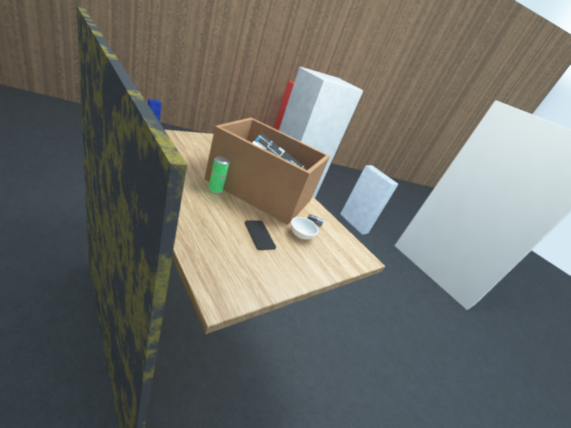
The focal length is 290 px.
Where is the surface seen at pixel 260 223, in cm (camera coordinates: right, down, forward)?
(-8.8, 3.3, 101.1)

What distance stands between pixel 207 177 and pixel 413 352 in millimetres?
1705

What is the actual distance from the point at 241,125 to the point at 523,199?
2093mm

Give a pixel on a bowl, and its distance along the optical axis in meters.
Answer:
[304,227], 1.077 meters

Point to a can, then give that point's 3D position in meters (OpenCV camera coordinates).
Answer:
(218, 175), at (-0.237, -0.138, 1.038)

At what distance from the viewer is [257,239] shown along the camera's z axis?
3.073ft

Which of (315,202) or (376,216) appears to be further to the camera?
(376,216)

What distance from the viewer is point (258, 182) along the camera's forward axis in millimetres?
1053

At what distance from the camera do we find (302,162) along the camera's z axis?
122.0cm

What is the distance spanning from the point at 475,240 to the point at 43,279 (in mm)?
2886

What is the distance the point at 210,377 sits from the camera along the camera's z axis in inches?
53.66

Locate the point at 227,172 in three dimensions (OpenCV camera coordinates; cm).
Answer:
(-21.7, -15.6, 108.9)

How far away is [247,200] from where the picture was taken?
110.4 centimetres

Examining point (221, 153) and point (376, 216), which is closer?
point (221, 153)

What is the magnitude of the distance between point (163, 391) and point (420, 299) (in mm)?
1950

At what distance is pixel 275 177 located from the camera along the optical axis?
101.7 cm

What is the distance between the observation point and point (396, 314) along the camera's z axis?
6.963 feet

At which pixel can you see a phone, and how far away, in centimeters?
(260,235), 95.6 centimeters

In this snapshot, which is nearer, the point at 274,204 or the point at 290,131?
the point at 274,204

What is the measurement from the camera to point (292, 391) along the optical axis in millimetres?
1435
